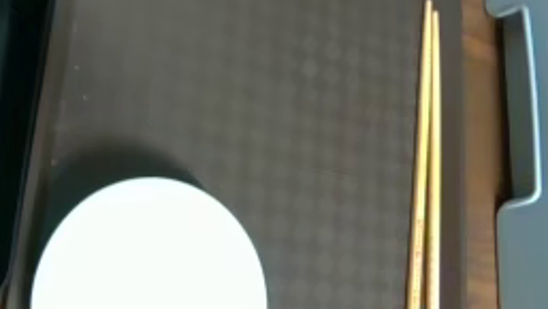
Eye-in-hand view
Input: distance camera the spot at pixel column 182, row 122
Roughly is fine.
Output: 396 millimetres.
Input: distance camera the spot at pixel column 359, row 96
Roughly is fine.
Output: 479 millimetres.
Input: distance camera the spot at pixel column 47, row 252
Roughly is fine.
Output: 300 millimetres.
